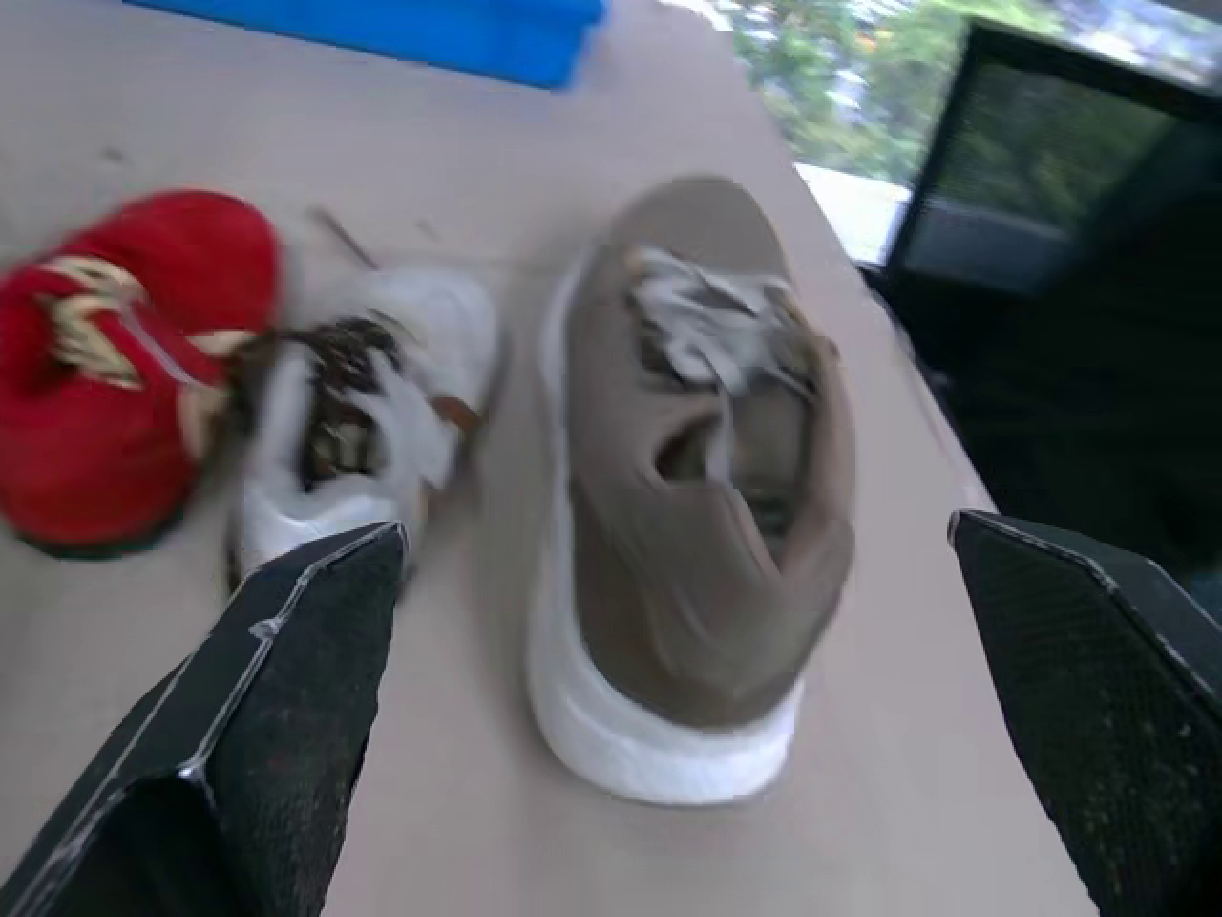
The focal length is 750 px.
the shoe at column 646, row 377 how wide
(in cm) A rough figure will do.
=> ~8 centimetres
